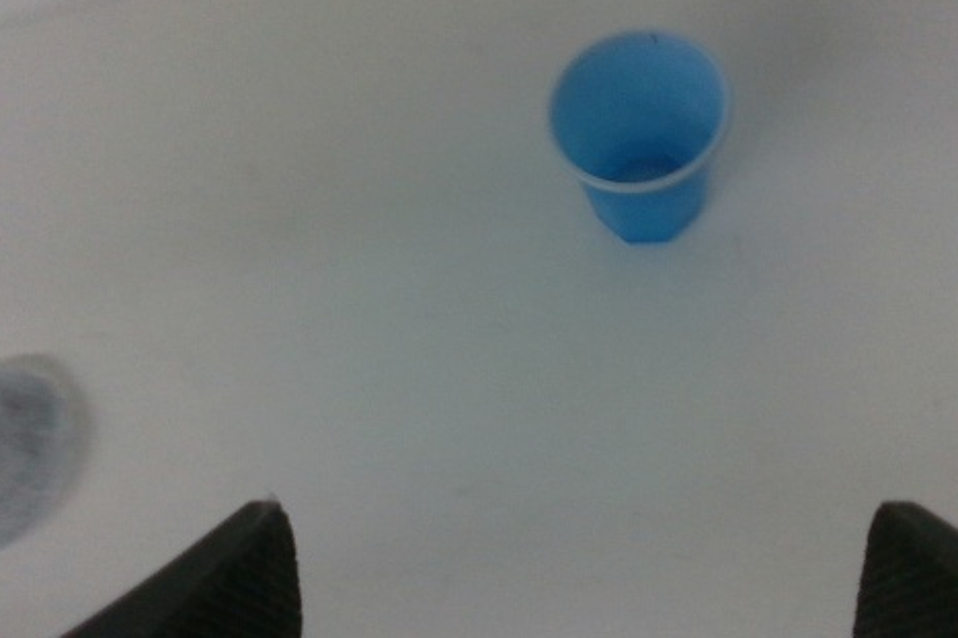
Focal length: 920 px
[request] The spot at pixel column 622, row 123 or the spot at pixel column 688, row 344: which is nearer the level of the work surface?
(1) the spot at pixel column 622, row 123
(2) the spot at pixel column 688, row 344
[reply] (2)
